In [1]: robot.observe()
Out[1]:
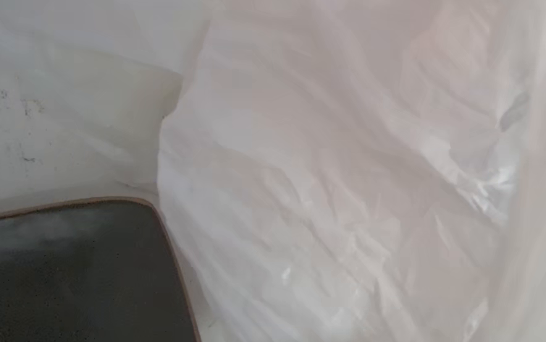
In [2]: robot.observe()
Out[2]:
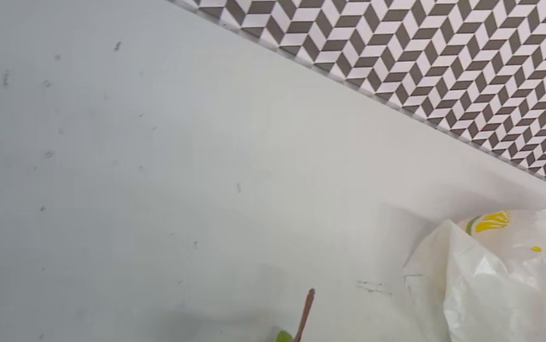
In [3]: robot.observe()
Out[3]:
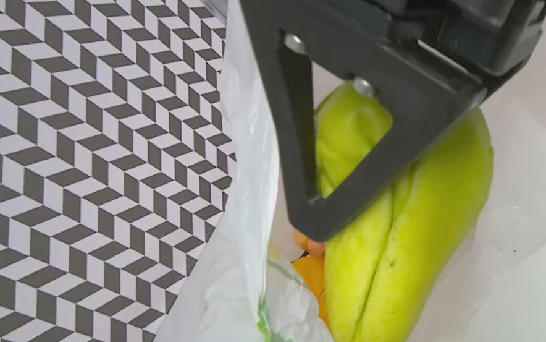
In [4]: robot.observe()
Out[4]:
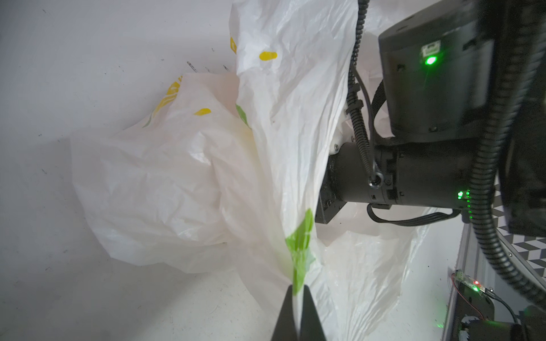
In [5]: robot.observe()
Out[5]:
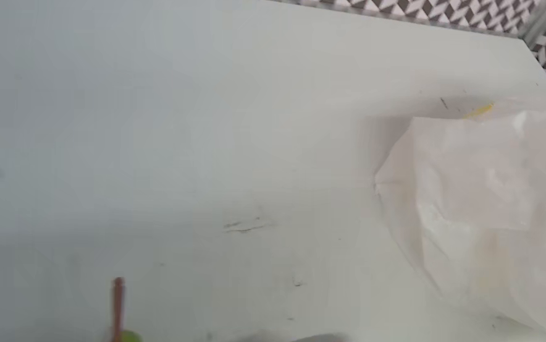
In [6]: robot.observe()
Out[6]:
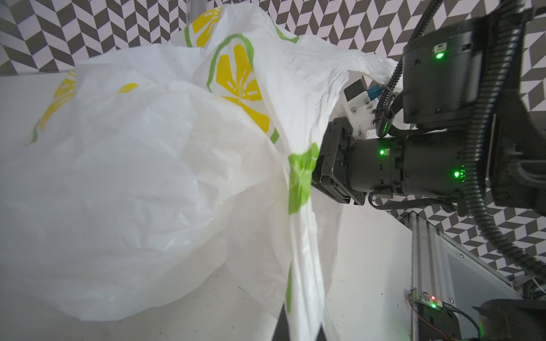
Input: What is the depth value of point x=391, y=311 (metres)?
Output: 0.292 metres
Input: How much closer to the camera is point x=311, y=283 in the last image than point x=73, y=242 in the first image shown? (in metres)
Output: 0.131 metres
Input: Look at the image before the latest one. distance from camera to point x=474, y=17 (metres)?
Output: 0.665 metres
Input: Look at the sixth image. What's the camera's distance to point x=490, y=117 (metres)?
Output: 0.126 metres
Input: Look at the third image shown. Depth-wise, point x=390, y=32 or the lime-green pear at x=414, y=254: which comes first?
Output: point x=390, y=32
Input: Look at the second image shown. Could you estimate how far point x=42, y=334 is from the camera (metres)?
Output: 0.319 metres
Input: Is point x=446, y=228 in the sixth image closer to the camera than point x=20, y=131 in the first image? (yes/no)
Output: no
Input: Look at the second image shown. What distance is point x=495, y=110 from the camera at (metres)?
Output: 0.597 metres
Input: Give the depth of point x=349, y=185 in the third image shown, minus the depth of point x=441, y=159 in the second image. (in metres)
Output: -0.451 metres
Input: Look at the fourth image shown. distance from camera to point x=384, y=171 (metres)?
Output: 0.136 metres
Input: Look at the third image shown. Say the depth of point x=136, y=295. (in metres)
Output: 0.620 metres
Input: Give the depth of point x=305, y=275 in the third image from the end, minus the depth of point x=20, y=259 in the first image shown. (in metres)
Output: -0.110 metres
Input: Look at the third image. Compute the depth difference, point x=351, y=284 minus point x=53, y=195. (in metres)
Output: -0.455 metres
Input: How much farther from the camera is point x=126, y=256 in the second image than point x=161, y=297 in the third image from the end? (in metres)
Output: 0.191 metres
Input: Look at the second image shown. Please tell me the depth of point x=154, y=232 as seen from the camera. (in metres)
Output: 0.377 metres
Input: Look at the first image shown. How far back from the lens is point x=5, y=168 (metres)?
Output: 0.227 metres
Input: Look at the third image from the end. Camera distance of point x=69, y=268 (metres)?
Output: 0.154 metres
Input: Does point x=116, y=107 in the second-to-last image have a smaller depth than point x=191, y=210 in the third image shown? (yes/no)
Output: yes
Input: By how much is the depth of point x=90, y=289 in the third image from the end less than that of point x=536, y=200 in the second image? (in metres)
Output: 0.481 metres
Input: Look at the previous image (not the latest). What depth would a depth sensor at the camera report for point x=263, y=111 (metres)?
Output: 0.440 metres
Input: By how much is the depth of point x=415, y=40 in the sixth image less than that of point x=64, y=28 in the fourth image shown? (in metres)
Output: 0.082 metres
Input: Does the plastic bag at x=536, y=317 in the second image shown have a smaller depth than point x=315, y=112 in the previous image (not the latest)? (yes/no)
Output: yes
